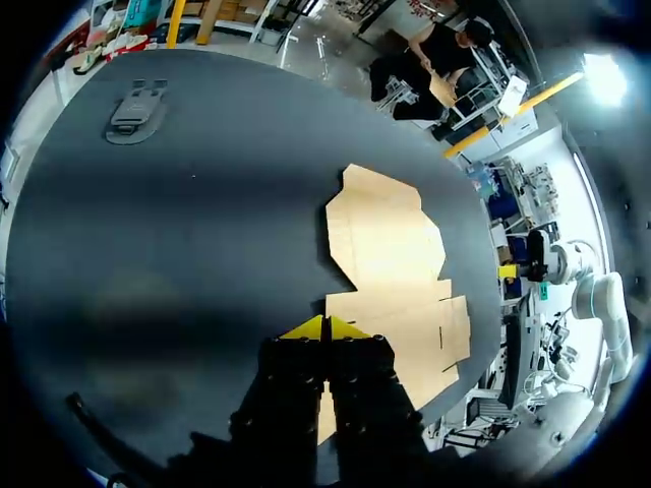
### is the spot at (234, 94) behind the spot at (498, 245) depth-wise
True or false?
False

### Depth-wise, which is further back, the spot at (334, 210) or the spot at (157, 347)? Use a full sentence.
For the spot at (334, 210) versus the spot at (157, 347), the deeper object is the spot at (334, 210).

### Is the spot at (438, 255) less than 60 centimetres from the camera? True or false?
True

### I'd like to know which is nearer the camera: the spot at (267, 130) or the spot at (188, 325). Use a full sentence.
Of the spot at (188, 325) and the spot at (267, 130), the one nearer the lens is the spot at (188, 325).

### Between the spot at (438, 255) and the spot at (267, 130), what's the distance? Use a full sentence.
The distance from the spot at (438, 255) to the spot at (267, 130) is 36.4 centimetres.

